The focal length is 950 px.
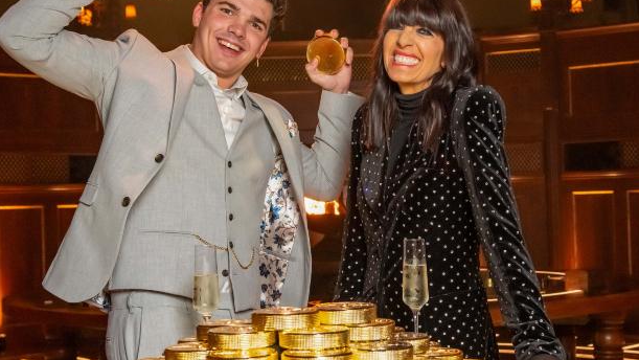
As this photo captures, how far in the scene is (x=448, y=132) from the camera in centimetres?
198

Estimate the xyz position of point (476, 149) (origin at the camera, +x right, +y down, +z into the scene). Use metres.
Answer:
(0.32, -0.06, 1.92)

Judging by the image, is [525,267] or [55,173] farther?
[55,173]

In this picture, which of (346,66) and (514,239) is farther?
(346,66)

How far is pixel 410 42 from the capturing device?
2079mm

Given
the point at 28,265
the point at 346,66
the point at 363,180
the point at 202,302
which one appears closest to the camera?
the point at 202,302

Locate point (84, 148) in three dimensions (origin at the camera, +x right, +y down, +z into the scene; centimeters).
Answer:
(-213, -29, 860)

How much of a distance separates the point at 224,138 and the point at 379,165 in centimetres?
39

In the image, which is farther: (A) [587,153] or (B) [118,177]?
(A) [587,153]

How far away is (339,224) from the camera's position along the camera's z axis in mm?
8834

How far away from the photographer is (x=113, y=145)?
6.81ft

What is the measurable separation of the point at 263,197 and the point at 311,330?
0.95 metres

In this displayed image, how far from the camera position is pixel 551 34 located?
877 centimetres

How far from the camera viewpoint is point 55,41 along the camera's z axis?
6.65 ft

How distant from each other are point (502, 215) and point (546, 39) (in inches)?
286

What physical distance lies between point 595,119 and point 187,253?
7.16 metres

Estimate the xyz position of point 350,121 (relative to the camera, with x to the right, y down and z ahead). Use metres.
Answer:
(0.08, -0.15, 2.54)

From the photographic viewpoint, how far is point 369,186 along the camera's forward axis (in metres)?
2.11

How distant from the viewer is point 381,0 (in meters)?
9.65

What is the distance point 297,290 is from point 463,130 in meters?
0.70

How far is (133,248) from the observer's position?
81.7 inches

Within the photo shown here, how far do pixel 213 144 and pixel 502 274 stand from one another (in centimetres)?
75

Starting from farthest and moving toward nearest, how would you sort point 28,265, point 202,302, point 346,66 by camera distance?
point 28,265 > point 346,66 > point 202,302
